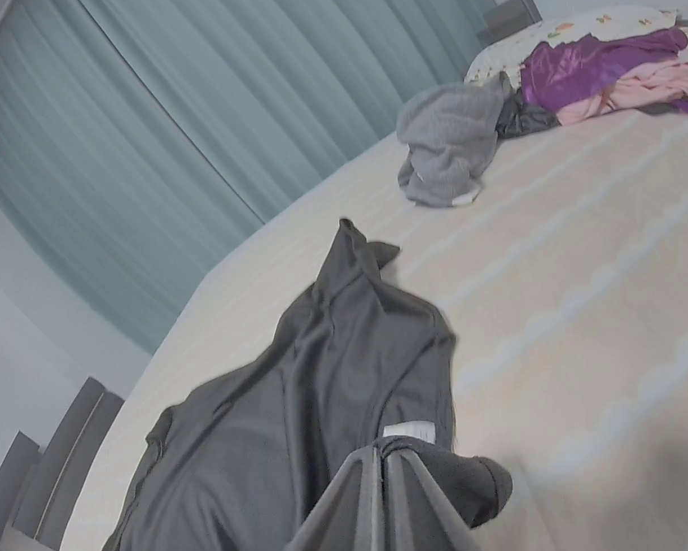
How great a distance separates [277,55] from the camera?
1228 mm

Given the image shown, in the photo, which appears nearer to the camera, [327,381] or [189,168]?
[327,381]

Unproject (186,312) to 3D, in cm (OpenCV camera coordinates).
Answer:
(-62.3, 13.7, 108.3)

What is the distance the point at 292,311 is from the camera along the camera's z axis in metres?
0.35

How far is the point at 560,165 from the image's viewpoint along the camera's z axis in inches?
10.59

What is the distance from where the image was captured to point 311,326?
0.33 meters

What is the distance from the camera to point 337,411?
0.723 ft

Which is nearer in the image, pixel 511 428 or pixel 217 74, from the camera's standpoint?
pixel 511 428

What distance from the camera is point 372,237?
429 millimetres

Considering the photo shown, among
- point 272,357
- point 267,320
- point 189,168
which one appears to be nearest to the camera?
point 272,357

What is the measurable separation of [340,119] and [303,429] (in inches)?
58.38

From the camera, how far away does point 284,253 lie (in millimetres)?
686

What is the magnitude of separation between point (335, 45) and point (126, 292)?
2.07 meters

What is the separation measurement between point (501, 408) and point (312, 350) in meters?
0.19

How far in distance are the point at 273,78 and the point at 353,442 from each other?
5.184ft

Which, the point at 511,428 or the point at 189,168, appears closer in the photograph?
the point at 511,428

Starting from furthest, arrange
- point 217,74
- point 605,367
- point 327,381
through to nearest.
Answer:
point 217,74
point 327,381
point 605,367

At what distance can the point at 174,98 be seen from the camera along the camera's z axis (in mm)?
1303

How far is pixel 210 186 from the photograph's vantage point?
1.55m

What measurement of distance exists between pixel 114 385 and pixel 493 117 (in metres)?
2.71

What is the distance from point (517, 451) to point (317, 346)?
0.21 meters

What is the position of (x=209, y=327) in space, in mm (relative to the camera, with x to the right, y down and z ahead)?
(-318, 117, 655)

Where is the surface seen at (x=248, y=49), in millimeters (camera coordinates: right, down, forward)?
(-484, -1093, 1208)
